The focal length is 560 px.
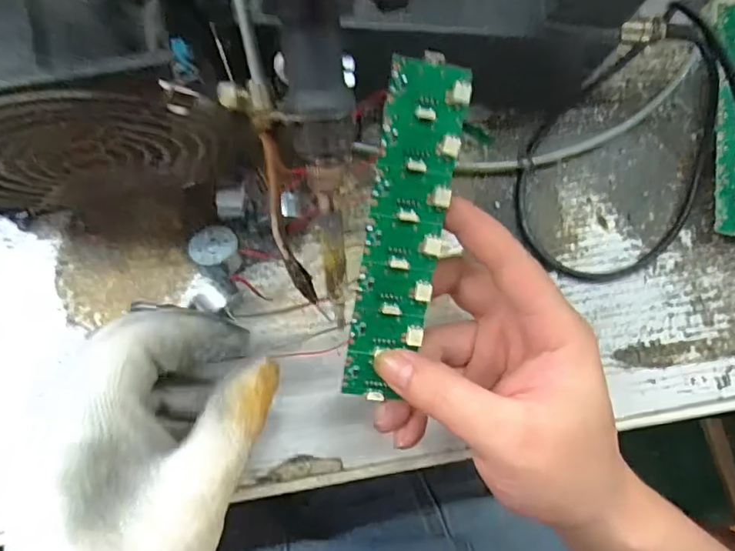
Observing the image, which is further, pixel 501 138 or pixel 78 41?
pixel 501 138

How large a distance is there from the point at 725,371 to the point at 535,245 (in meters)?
0.125

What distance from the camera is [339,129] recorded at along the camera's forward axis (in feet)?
0.569

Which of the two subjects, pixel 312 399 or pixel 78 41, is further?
pixel 312 399

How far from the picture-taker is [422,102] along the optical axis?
0.213 metres

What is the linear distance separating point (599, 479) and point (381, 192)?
14.2 centimetres

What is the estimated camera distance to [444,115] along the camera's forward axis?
215mm

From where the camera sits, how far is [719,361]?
0.298 metres

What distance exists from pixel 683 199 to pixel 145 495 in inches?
11.97

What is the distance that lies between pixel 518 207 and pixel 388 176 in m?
0.111

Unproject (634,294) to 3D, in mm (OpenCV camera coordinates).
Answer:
(147, 10, 300)

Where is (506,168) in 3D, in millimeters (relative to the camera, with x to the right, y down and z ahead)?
(76, -59, 300)

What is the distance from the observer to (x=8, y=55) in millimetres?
174

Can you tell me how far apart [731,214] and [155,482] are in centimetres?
30.8

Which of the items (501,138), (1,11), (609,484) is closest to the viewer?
(1,11)

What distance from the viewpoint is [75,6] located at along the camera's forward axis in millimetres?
182

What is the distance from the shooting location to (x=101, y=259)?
11.18 inches

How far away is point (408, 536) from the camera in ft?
1.251

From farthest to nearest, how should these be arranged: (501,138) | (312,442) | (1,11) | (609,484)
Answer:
(501,138)
(312,442)
(609,484)
(1,11)

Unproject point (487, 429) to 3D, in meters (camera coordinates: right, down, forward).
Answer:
(0.045, 0.058, 0.207)

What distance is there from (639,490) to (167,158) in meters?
0.267

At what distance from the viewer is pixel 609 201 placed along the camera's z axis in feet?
1.013

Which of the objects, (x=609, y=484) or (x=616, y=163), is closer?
(x=609, y=484)
